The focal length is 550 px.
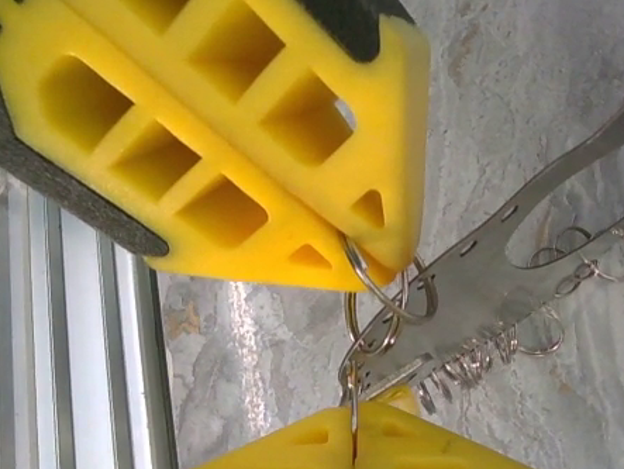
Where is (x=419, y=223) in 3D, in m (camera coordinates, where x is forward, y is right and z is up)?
(0.086, 0.017, 0.002)

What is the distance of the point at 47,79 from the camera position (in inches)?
2.79

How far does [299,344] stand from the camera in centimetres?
25.0

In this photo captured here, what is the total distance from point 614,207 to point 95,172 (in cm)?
22.2

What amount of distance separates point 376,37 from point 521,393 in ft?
0.644

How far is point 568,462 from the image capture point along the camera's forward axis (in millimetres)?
210

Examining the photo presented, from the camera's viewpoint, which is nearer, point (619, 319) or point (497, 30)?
point (619, 319)

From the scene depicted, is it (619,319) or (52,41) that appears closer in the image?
(52,41)

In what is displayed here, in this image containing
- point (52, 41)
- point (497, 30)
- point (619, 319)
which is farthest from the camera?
point (497, 30)

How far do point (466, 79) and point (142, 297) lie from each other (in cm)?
19.1

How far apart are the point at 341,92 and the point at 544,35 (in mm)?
232

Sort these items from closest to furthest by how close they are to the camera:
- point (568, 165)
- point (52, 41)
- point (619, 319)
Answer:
point (52, 41) < point (619, 319) < point (568, 165)

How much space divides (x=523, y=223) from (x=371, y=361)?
91 millimetres

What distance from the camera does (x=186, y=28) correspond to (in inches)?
2.58

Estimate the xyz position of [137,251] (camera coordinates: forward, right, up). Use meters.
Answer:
(0.084, -0.026, -0.003)

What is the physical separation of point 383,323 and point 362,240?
168 mm

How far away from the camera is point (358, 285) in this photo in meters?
0.086

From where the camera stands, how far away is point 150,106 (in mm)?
71

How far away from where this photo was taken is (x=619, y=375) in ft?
0.700

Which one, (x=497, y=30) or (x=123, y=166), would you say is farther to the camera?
(x=497, y=30)

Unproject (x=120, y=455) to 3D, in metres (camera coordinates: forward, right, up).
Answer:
(0.259, -0.088, -0.102)

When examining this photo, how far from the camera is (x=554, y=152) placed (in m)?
0.242

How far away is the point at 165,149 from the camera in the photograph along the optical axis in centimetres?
8.4
